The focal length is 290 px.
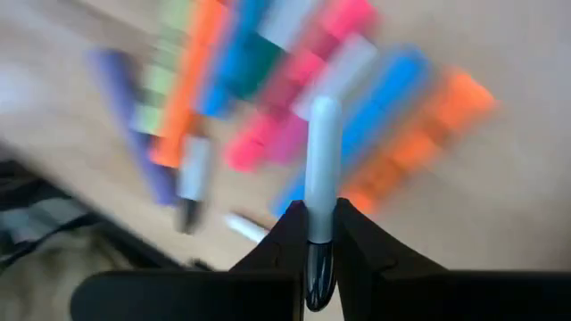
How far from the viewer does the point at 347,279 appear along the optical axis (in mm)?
77

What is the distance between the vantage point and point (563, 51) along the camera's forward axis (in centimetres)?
11.7

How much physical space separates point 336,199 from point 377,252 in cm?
3.2

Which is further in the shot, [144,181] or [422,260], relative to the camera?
[144,181]

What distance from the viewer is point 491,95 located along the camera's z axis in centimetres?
13.2

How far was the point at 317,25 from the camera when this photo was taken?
0.14 m

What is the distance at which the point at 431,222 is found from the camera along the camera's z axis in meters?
0.17

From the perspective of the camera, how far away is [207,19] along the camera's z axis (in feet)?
0.53

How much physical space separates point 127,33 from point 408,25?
0.18m

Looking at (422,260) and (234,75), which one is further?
(234,75)

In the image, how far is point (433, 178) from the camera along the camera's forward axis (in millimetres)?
157

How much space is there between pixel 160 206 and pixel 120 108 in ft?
0.31

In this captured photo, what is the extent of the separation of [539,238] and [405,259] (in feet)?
0.45

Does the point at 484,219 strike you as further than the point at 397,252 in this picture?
Yes

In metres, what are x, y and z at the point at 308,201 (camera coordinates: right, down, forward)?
(0.007, 0.013, 0.094)

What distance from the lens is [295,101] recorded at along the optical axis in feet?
0.53

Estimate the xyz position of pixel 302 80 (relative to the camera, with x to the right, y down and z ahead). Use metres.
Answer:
(0.008, -0.044, 0.155)

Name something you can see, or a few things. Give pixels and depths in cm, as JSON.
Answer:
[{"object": "white-and-dark marker", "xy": [323, 152], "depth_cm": 9.3}]
